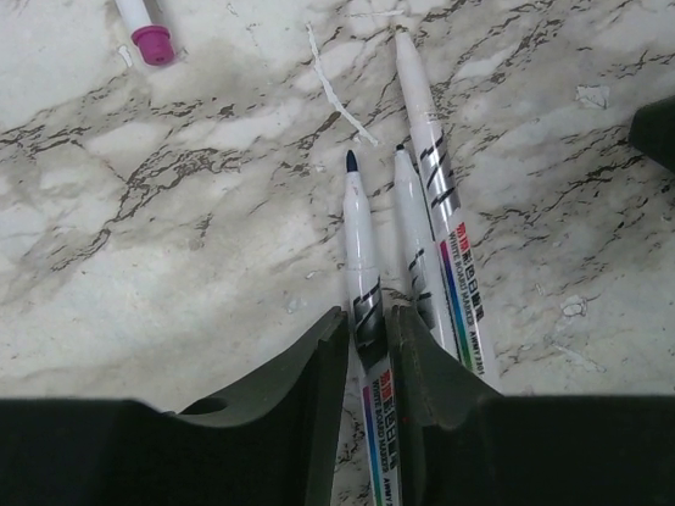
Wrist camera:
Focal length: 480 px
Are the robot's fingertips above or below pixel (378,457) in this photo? The robot's fingertips appear above pixel (378,457) in the photo.
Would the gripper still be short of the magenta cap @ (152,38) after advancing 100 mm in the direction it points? no
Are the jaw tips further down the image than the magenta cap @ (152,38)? Yes.
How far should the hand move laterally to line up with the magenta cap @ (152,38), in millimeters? Close to 62 mm to the left.
